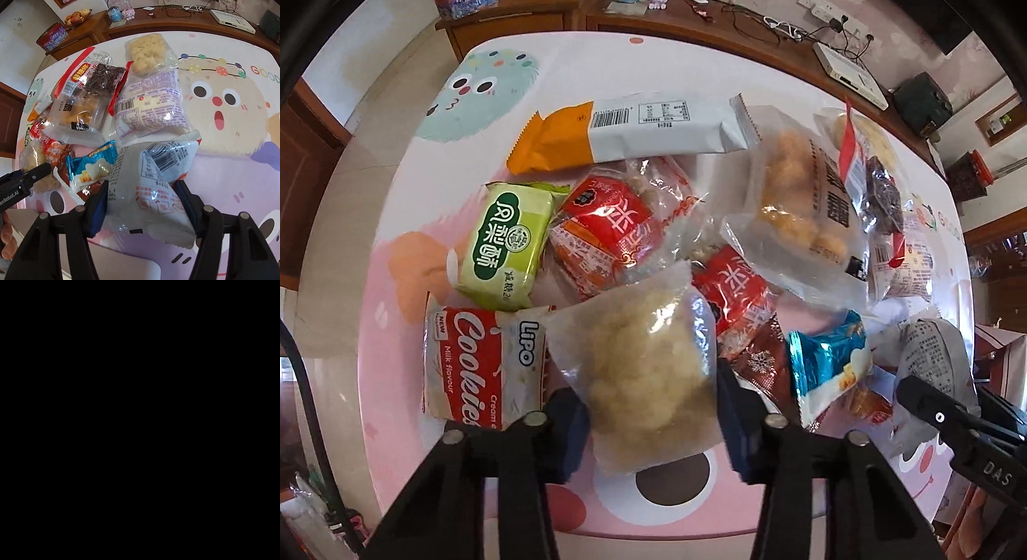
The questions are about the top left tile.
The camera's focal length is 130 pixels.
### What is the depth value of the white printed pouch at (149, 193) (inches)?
3

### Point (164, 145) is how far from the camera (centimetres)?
10

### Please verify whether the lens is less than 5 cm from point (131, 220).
No

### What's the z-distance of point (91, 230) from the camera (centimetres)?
6

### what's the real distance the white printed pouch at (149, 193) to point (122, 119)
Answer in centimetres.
9

